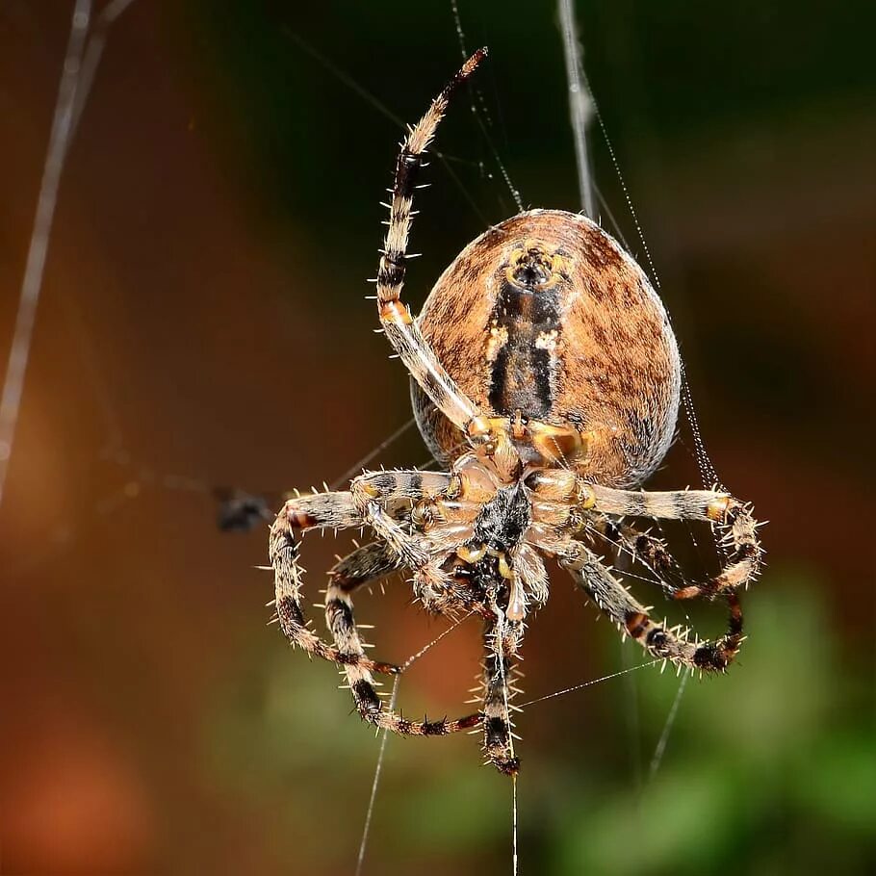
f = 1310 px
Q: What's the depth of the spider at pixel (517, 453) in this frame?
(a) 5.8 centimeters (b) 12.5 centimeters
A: (a)
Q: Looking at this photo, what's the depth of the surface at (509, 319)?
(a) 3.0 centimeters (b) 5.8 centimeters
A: (b)
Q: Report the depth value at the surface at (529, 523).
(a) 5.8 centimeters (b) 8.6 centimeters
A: (a)
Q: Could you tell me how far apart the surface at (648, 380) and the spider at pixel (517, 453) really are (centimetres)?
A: 0.7 centimeters
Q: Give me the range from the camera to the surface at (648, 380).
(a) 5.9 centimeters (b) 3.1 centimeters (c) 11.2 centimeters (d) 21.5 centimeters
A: (a)
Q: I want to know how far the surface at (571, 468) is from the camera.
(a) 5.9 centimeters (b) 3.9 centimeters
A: (a)
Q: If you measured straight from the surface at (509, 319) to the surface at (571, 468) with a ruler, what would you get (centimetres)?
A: 0.7 centimeters
